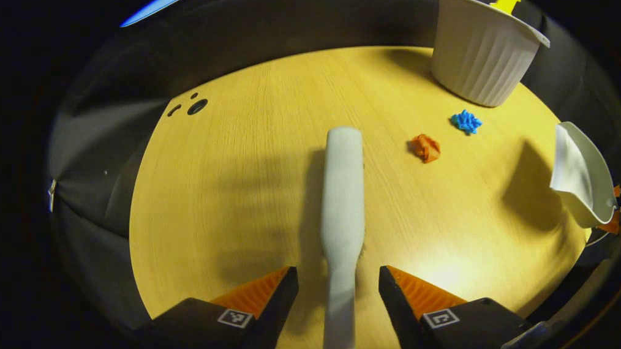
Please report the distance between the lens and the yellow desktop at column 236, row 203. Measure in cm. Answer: I'd estimate 21.8 cm.
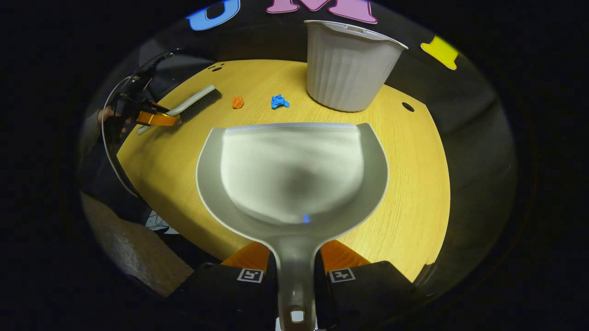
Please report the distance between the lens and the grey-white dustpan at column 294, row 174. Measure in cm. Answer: I'd estimate 16.6 cm.
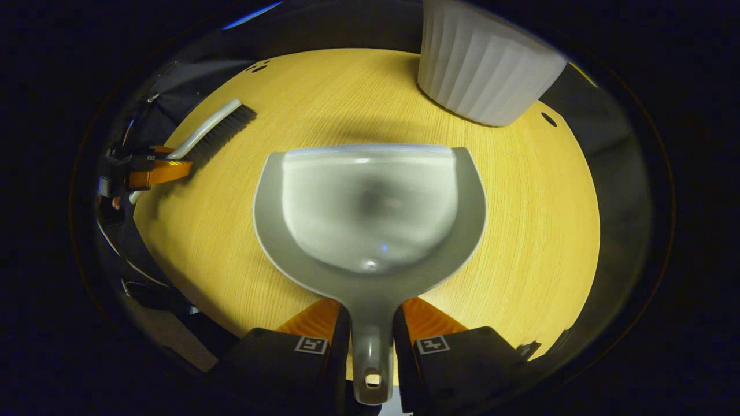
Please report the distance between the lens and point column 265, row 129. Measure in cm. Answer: I'd estimate 21.1 cm.
